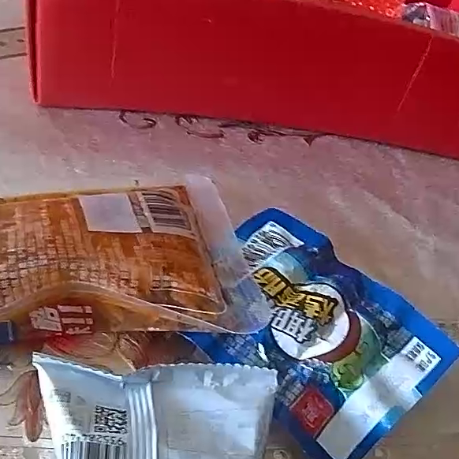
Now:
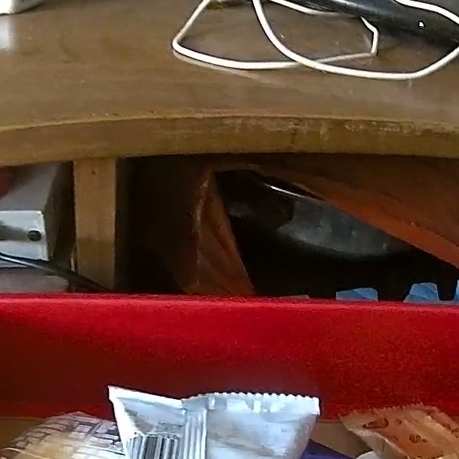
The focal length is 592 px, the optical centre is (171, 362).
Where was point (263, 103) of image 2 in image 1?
out of view
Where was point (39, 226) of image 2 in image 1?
out of view
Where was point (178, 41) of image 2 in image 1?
out of view
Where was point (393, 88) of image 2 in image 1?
out of view
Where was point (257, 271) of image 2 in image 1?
out of view
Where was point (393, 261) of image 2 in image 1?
out of view
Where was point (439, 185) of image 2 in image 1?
out of view
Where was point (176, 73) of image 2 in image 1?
out of view
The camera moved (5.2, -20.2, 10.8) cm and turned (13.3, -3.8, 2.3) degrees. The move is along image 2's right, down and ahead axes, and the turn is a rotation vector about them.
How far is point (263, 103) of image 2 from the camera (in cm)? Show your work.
In image 1: out of view, so can't triangulate
Depth ≈ 23.4 cm
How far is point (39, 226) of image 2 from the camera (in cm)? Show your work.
In image 1: out of view, so can't triangulate
Depth ≈ 29.0 cm
